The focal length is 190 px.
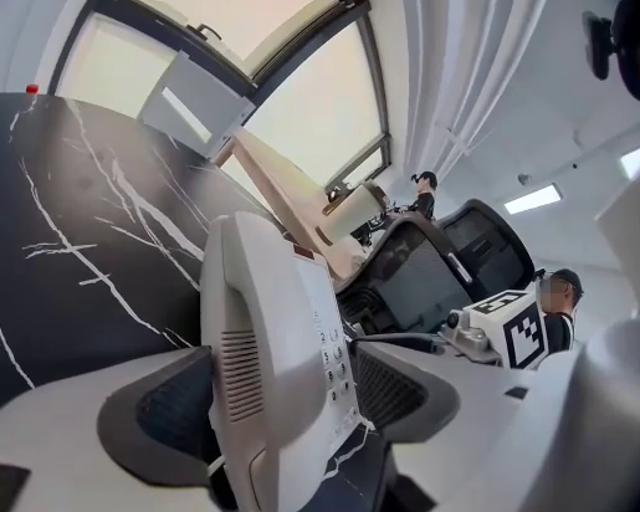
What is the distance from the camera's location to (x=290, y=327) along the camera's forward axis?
95mm

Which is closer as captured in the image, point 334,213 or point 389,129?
point 334,213

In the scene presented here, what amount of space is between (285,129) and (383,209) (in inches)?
46.24

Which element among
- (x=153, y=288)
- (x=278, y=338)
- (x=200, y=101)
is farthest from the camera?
(x=200, y=101)

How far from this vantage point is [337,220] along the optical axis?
45.9 cm

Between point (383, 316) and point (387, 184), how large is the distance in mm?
2831

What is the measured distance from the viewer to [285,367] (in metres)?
0.08

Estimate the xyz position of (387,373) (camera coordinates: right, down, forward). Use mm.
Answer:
(26, 44, 63)

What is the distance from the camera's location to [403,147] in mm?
2040

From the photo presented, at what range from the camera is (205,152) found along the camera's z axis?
0.33 meters

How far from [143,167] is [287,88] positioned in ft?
3.85

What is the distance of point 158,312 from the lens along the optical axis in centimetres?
10.6

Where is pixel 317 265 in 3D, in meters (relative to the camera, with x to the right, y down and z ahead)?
(-0.003, 0.011, 0.224)

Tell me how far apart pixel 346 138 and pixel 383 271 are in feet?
5.49

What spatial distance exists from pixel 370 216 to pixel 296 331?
1.310 ft

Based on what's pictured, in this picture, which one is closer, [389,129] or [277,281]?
[277,281]

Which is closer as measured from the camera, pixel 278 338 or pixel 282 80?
pixel 278 338

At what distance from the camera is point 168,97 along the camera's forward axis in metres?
0.31

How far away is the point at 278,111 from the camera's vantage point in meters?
1.01

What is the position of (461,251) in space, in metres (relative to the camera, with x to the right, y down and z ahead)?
(0.368, -0.010, 0.440)

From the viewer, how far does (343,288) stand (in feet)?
2.52

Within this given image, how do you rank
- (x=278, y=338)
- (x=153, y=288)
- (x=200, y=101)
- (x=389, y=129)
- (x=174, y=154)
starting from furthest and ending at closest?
(x=389, y=129)
(x=200, y=101)
(x=174, y=154)
(x=153, y=288)
(x=278, y=338)

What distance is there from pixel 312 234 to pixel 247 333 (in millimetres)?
362
